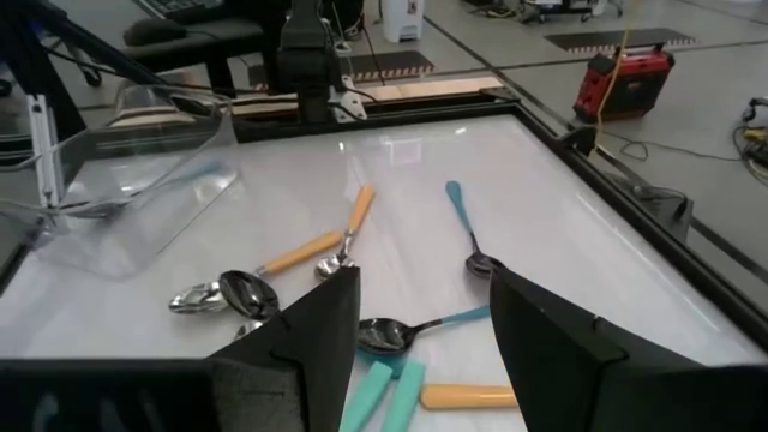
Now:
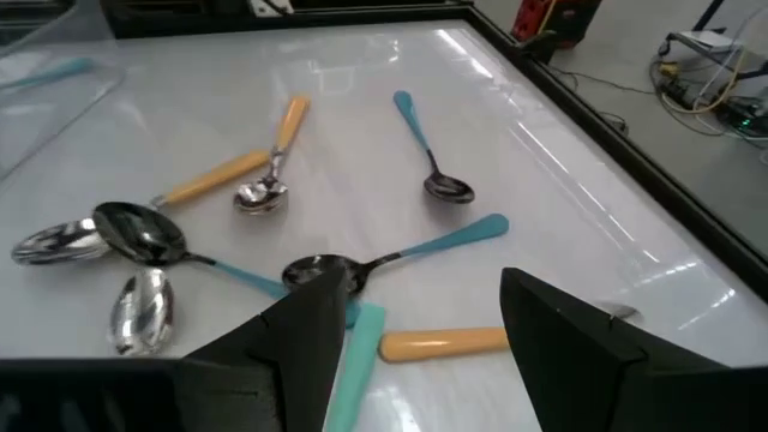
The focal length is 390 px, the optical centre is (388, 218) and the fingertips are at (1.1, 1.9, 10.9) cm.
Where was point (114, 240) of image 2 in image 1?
[232, 299]
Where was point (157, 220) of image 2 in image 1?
[262, 286]
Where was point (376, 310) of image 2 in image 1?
[418, 365]
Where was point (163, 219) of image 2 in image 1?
[265, 285]
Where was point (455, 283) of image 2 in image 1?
[486, 348]
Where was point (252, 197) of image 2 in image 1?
[328, 270]
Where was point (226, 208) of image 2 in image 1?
[308, 276]
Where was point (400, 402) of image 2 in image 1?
out of view
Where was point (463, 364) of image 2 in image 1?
[488, 416]
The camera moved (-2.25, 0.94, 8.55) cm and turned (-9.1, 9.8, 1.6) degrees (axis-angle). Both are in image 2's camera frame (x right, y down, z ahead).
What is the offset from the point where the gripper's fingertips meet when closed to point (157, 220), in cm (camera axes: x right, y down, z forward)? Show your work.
In image 1: (262, 286)
Lens distortion: small
Without the rotation = (262, 286) rotated by (9.1, -9.8, -1.6) degrees = (187, 231)
Shift in x = 187 − 157 = 30 px
Pixels from centre = 187 − 388 = -201 px
Depth = (focal length × move right − pixels from centre × move ahead) ÷ shift = (390 × (-2.25) − (-201) × 8.55) ÷ 30 = (-877.5 − (-1718.55)) ÷ 30 = 841.05 ÷ 30 = 28.0 cm
Right of the camera ≈ -16.7 cm
Down from the camera ≈ 0.1 cm
Offset = (right, down, depth) − fingertips = (-16.7, 0.1, 28.0) − (1.1, 1.9, 10.9) = (-17.8, -1.8, 17.1) cm
Between the fingers? no
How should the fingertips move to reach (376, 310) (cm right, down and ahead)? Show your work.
In image 1: (418, 365)
Lens distortion: small
Without the rotation = (418, 365) rotated by (9.1, -9.8, -1.6) degrees = (354, 298)
Shift in x = 354 − 376 = -22 px
Pixels from centre = 354 − 388 = -34 px
Depth = (focal length × move right − pixels from centre × move ahead) ÷ shift = (390 × (-2.25) − (-34) × 8.55) ÷ (-22) = (-877.5 − (-290.7)) ÷ (-22) = -586.8 ÷ (-22) = 26.7 cm
Right of the camera = (x − centre x) × depth ÷ focal length = (376 − 388) × 26.7 ÷ 390 = -0.8 cm
Down from the camera = (y − centre y) × depth ÷ focal length = (310 − 218) × 26.7 ÷ 390 = 6.3 cm
Offset = (right, down, depth) − fingertips = (-0.8, 6.3, 26.7) − (1.1, 1.9, 10.9) = (-1.9, 4.4, 15.8) cm
Between the fingers? no
